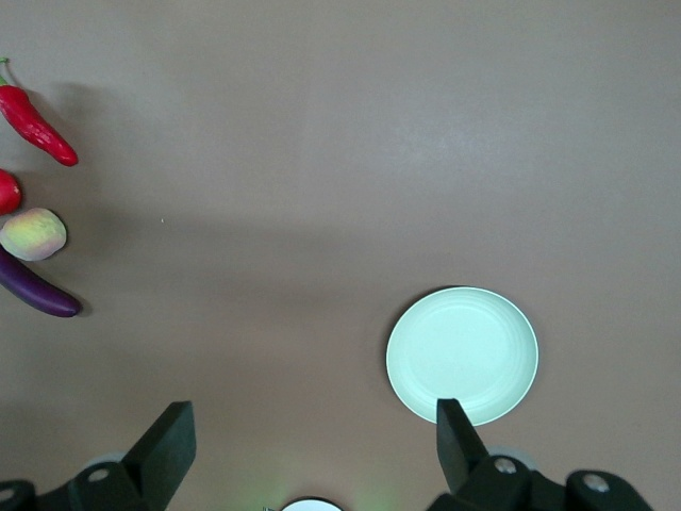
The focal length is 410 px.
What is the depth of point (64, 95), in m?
0.605
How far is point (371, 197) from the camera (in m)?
0.597
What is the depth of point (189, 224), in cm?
62.7
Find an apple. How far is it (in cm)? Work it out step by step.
Pixel: (5, 192)
Edges: (11, 175), (11, 212)
Span in pixels = 212 - 175 = 37 px
Physical span: about 5.6 cm
Depth = focal length * physical span / span in pixels = 410 * 5.6 / 37 = 62.1 cm
